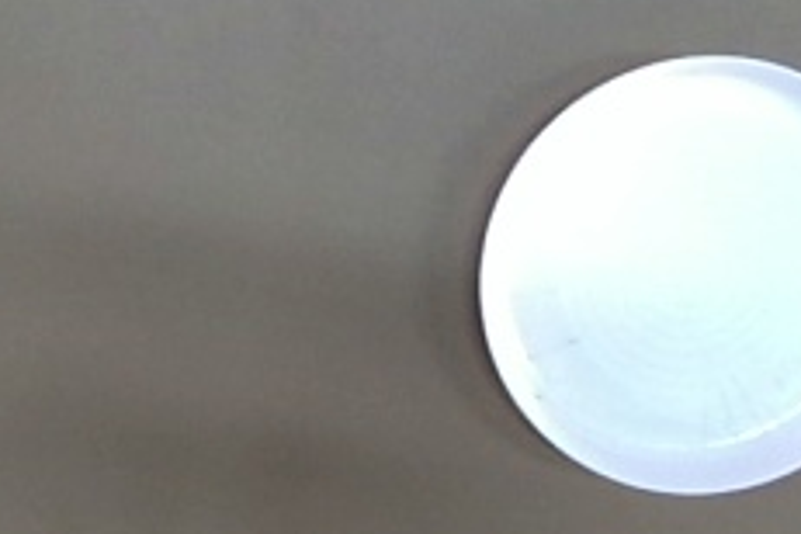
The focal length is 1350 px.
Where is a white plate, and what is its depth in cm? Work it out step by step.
Pixel: (705, 240)
Edge pixels: (607, 83), (798, 465)
Span in the image = √((798 − 607)² + (465 − 83)²) = 427 px
Actual span ≈ 18.3 cm
Depth = focal length × actual span / span in the image = 1350 × 18.3 / 427 = 57.9 cm
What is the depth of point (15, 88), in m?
0.565
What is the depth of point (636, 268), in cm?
56.8
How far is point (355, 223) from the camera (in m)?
0.572
